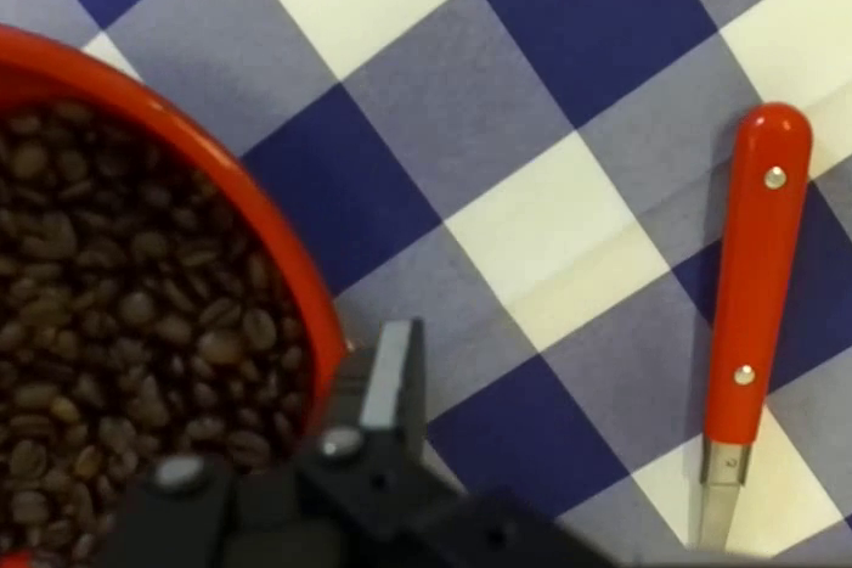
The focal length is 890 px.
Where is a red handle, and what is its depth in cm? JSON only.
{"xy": [773, 139], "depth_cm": 21.0}
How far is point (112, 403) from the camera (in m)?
0.242
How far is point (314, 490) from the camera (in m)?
0.108
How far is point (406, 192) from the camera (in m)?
0.234
